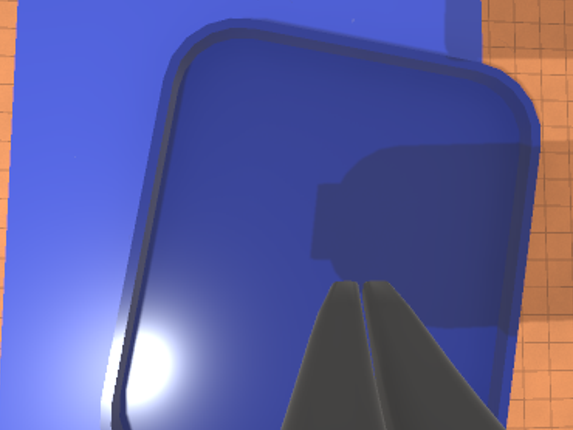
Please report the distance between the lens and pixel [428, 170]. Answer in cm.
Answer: 23.6
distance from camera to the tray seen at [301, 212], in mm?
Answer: 233
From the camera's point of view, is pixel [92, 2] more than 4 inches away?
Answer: Yes.
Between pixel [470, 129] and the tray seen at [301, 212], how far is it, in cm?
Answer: 8.8
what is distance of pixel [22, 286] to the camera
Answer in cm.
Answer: 23.2
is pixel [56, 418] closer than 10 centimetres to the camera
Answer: No.
